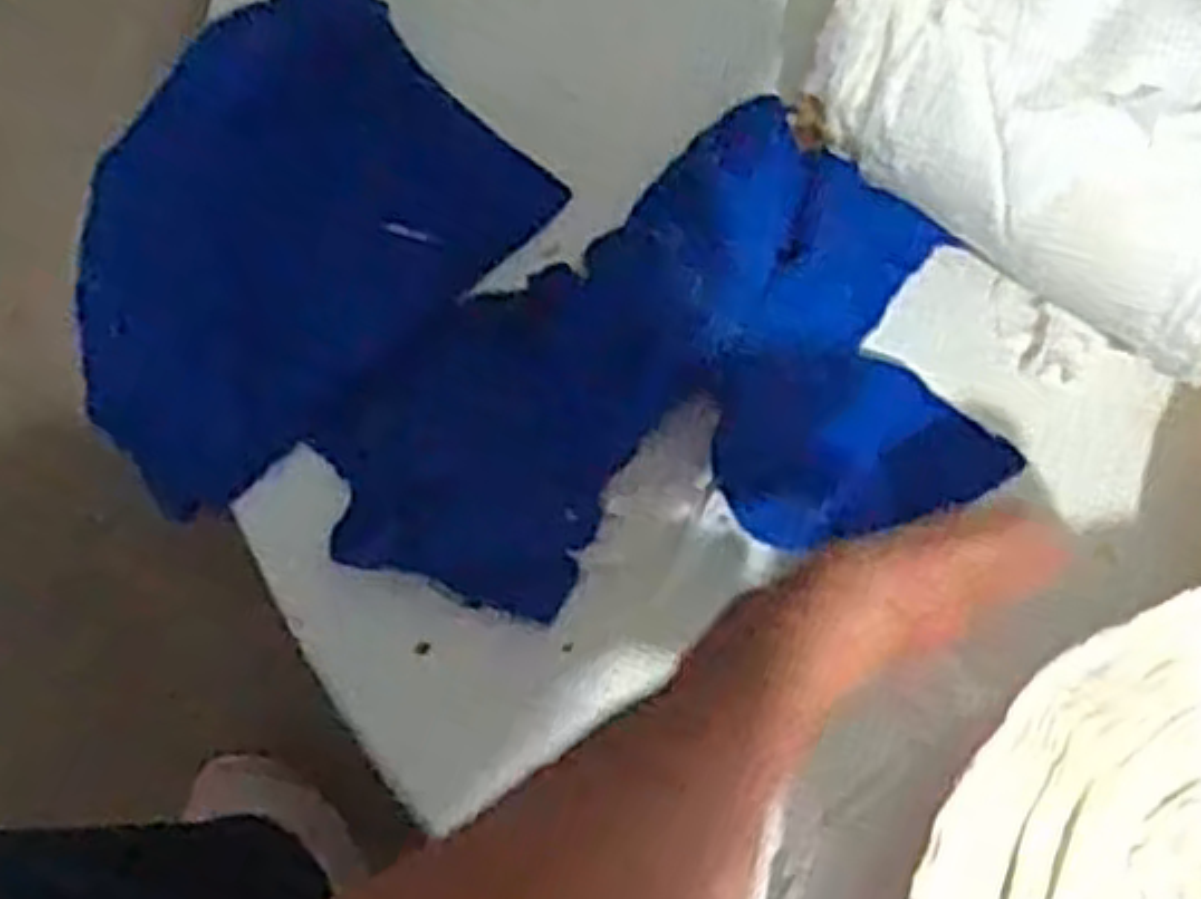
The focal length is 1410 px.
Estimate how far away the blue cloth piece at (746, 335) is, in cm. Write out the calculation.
Opposite edges: (316, 448), (946, 239)
True size ≈ 21.8 cm
Apparent size = √((946 - 316)² + (448 - 239)²) = 664 px
Distance = focal length · true size / apparent size = 1410 · 21.8 / 664 = 46.3 cm
